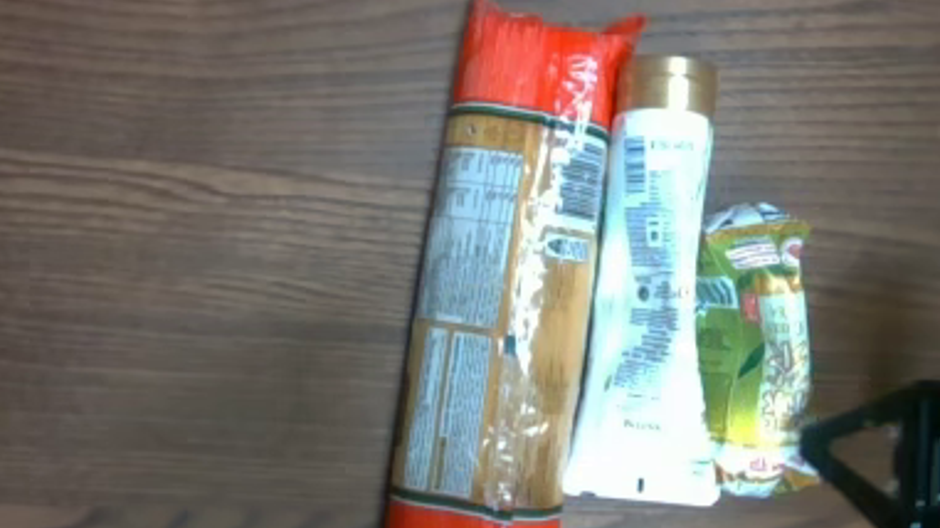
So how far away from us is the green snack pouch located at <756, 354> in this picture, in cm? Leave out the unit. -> 37.4
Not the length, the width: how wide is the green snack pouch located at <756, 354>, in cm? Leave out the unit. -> 5.1
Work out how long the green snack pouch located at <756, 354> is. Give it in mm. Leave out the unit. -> 139
